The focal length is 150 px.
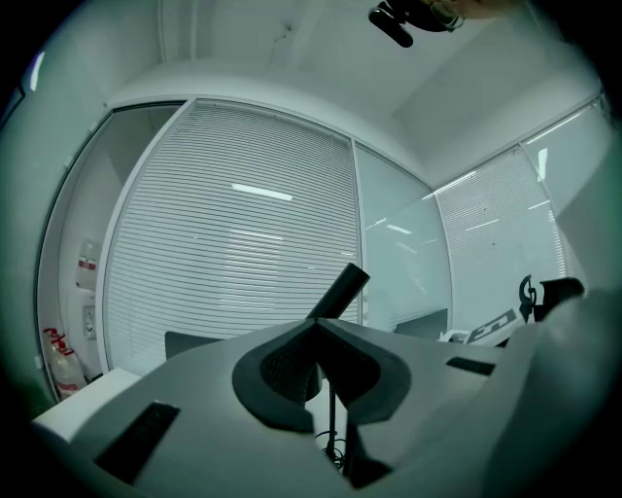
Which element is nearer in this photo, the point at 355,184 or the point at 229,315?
the point at 229,315

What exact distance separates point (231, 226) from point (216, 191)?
18.5cm

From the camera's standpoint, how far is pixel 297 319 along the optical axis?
580mm

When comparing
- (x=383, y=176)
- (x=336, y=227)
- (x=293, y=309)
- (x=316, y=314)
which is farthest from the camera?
(x=383, y=176)

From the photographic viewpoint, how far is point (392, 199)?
100.3cm

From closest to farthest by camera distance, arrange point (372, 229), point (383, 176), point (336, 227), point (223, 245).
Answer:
point (223, 245)
point (336, 227)
point (372, 229)
point (383, 176)

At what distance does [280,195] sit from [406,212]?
38.76 inches

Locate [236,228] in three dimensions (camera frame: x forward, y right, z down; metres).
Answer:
(0.562, -0.313, -0.083)

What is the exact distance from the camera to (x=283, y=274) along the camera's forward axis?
59.9 centimetres

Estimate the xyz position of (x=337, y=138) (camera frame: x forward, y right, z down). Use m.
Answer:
(0.959, 0.190, -0.837)

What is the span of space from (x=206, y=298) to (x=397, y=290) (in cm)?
99.4

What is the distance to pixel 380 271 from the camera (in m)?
0.80

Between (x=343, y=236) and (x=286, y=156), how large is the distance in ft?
1.82

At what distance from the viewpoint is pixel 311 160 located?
803 millimetres

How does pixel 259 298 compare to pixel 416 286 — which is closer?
pixel 259 298

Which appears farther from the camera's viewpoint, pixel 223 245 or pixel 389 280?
pixel 389 280

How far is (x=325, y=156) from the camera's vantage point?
33.66 inches

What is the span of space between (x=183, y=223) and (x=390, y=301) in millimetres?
1113

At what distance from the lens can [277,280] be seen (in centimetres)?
58.4

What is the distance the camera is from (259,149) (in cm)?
68.3

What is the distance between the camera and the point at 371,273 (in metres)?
0.78

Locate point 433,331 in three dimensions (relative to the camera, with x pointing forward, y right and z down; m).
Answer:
(0.877, 0.964, 0.662)

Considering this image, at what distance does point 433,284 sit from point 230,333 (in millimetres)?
1433
